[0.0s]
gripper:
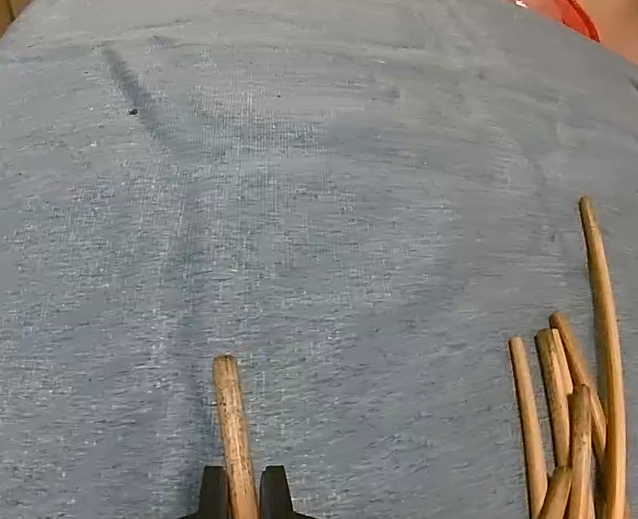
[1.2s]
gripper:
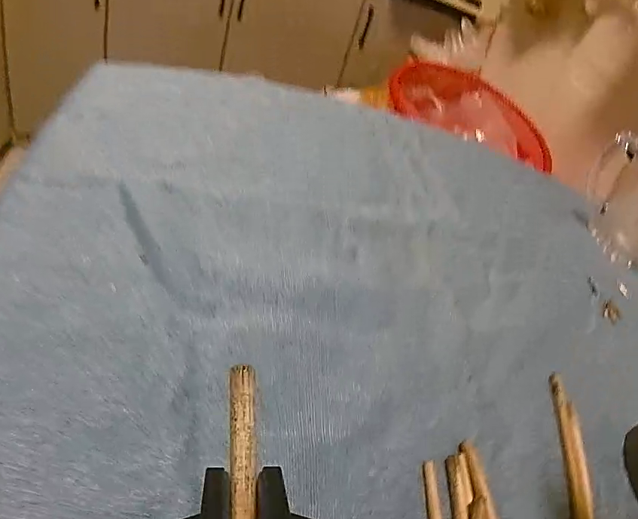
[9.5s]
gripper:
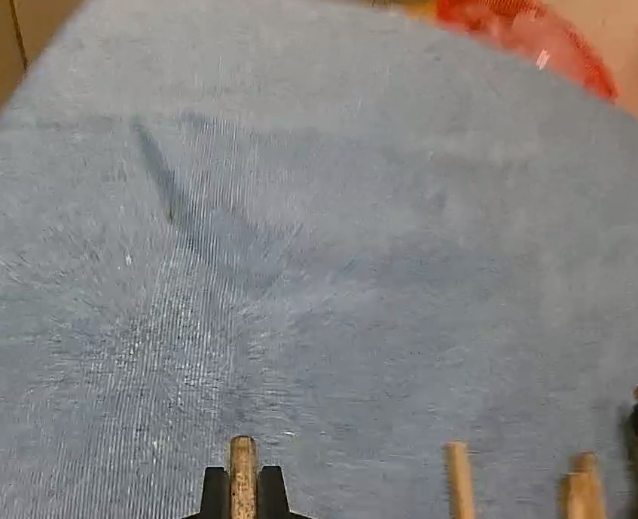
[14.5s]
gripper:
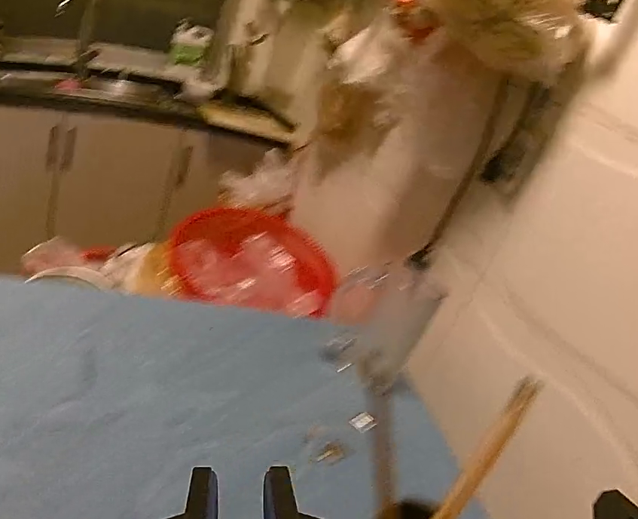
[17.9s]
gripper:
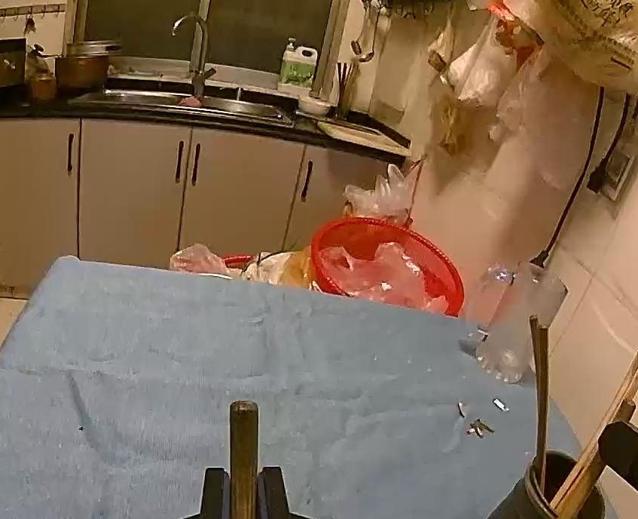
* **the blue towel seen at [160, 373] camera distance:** 41.7 centimetres.
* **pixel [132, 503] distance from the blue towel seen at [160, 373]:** 15.2 centimetres.
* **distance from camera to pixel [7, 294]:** 152.3 centimetres.
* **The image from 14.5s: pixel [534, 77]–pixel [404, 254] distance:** 42.2 centimetres.
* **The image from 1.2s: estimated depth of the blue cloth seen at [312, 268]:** 28.1 centimetres.
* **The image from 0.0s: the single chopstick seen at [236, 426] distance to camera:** 12.1 centimetres.
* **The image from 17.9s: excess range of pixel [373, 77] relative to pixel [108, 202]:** 40.9 centimetres.
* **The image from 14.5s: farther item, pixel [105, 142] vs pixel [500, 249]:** Pixel [105, 142].
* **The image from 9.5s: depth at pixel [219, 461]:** 13.4 centimetres.
